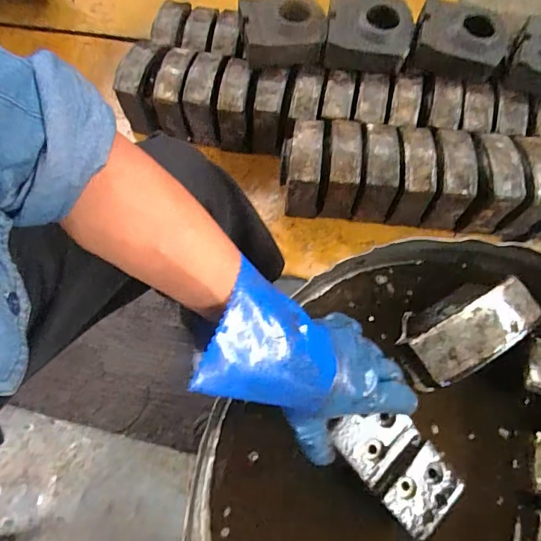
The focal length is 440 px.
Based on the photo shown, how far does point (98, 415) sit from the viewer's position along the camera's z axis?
848 mm

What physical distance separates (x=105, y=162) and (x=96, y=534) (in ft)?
2.354

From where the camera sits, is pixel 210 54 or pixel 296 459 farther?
pixel 210 54

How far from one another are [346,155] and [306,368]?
60.1 centimetres

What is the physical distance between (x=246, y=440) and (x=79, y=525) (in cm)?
45.6

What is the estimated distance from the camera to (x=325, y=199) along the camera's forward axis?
94.3 centimetres

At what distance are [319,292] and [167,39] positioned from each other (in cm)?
83.1

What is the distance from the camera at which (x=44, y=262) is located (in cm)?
42.4

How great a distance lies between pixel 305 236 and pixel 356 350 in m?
0.602

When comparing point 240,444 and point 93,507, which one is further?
point 93,507

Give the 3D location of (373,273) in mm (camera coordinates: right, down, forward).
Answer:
(141, 1, 602)

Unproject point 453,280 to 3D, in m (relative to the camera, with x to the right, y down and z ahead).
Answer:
(0.244, 0.011, 0.592)

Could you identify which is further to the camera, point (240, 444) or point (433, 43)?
point (433, 43)

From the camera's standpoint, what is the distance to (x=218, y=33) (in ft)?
3.352

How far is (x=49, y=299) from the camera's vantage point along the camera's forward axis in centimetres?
44.7

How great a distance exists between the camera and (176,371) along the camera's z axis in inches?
34.63

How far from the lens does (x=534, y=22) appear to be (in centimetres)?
89.3

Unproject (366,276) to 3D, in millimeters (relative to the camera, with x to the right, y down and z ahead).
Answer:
(131, 6, 603)

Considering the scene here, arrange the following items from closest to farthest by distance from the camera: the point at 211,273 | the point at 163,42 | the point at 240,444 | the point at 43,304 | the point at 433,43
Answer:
1. the point at 211,273
2. the point at 43,304
3. the point at 240,444
4. the point at 433,43
5. the point at 163,42

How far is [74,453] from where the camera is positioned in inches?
32.39

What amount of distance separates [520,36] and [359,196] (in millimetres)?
490

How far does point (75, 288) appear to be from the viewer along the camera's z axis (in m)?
0.442

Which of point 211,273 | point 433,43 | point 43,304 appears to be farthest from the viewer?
point 433,43
